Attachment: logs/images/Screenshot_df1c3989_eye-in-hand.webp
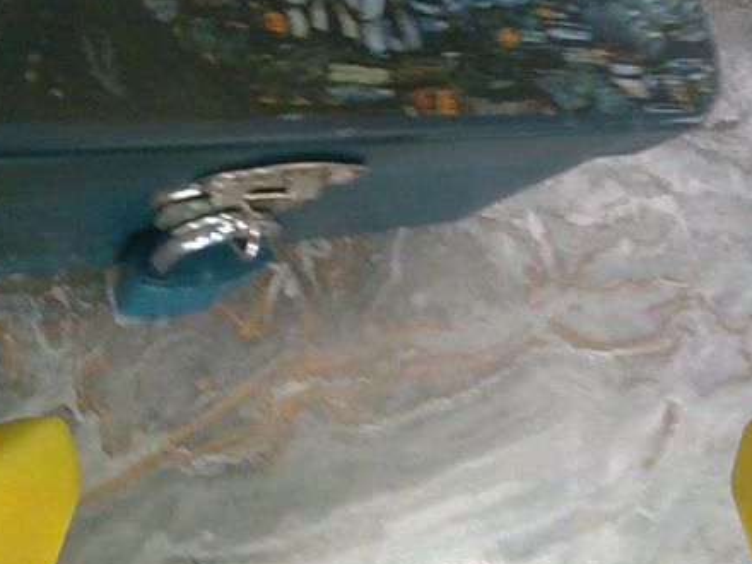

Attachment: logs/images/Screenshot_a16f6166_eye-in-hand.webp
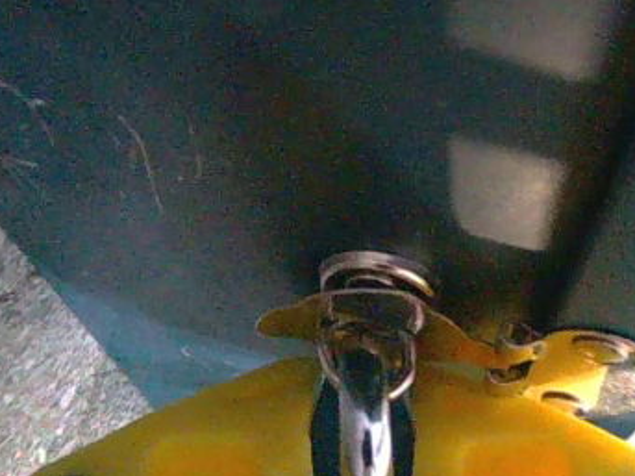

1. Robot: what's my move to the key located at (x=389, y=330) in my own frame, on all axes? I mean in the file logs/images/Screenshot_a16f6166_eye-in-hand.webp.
0.2 cm right, 2.5 cm up and 1.5 cm back.
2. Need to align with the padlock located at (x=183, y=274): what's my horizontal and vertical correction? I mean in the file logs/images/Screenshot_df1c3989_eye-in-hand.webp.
3.7 cm left and 1.3 cm up, roughly.
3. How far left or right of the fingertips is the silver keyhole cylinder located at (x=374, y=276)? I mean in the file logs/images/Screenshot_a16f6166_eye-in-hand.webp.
My estimate is 0.1 cm right.
